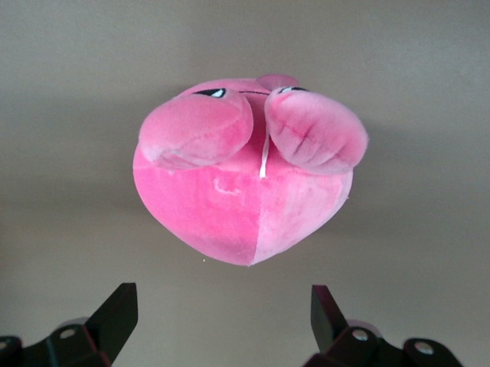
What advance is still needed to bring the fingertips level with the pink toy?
0.017 metres
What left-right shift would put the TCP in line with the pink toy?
0.009 metres right
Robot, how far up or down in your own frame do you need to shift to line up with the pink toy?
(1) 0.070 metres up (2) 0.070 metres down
1
